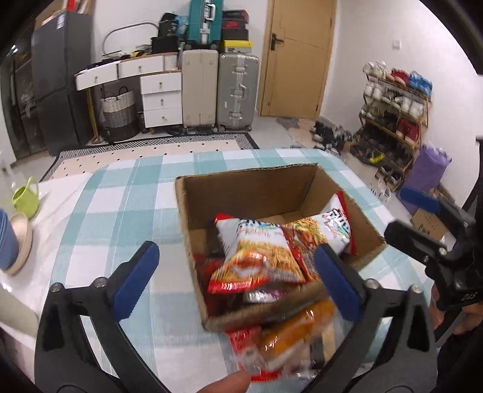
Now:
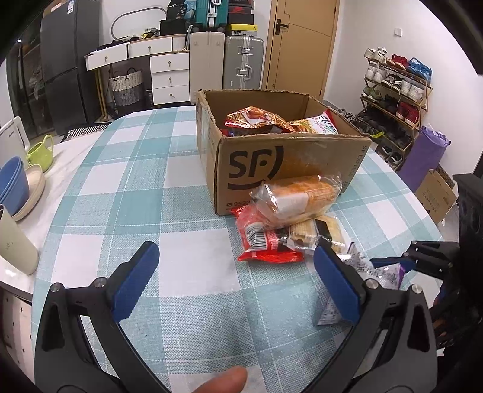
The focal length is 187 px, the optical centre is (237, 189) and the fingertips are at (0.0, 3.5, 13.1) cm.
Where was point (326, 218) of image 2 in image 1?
[323, 327]
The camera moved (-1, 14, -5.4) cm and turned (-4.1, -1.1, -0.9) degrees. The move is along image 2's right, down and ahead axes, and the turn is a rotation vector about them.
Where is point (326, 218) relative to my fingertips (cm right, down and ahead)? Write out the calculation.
In image 1: (323, 327)
Lens distortion: too large to triangulate
Estimated depth ≈ 21.9 cm
Right of the camera ≈ 11.5 cm
Down from the camera ≈ 3.7 cm
From the fingertips = (right, down, depth) - fingertips = (11.5, 3.7, 21.9) - (0.0, 3.5, 13.1) = (11.5, 0.2, 8.8) cm
Would closing now pinch that exact spot? no
